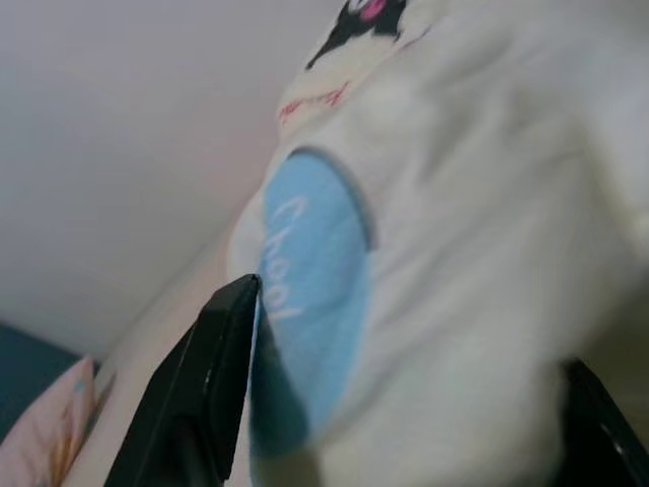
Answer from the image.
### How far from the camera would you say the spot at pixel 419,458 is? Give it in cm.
6.7 cm

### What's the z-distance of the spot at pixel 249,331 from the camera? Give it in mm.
90 mm

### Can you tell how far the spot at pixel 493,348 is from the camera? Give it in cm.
6.8 cm

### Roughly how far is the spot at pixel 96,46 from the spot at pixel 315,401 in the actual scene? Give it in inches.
38.1 in

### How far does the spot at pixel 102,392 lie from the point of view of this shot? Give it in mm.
1051 mm

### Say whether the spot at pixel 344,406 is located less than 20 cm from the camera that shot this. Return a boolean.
true

